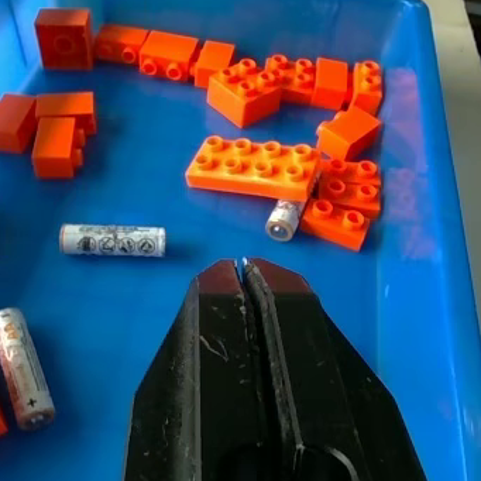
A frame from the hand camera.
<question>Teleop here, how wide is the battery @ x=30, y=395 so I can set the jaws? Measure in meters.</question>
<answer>0.012 metres</answer>
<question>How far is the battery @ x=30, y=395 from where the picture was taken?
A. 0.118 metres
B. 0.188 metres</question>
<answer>B</answer>
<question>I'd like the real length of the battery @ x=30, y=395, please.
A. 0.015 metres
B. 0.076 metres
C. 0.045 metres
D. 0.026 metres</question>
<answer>C</answer>
